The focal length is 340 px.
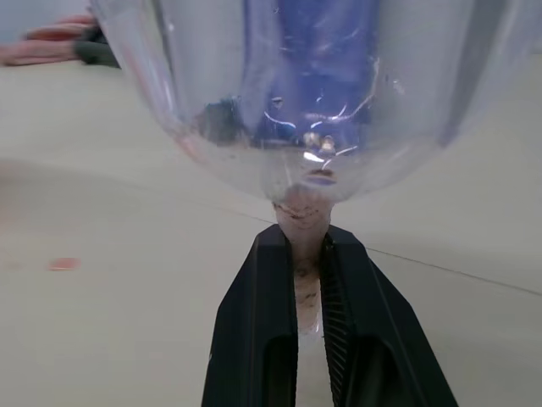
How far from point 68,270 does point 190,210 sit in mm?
78

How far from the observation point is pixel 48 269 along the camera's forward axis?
0.192 m

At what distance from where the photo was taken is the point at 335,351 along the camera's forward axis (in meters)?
0.068

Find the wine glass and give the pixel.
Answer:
[296, 101]

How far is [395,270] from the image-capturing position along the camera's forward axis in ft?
0.567

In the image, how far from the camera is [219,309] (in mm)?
67

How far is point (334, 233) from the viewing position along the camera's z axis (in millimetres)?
86

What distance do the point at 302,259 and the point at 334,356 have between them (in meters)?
0.023

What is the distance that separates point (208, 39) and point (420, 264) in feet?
0.495

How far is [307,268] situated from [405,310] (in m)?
0.027

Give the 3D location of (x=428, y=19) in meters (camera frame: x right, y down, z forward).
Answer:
(0.049, -0.055, 0.099)

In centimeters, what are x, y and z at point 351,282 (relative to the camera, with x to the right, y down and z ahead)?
(1.7, 1.6, 6.9)

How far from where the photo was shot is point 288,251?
7.7cm

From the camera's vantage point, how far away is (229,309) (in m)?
0.065

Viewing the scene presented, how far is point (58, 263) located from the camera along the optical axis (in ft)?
0.639
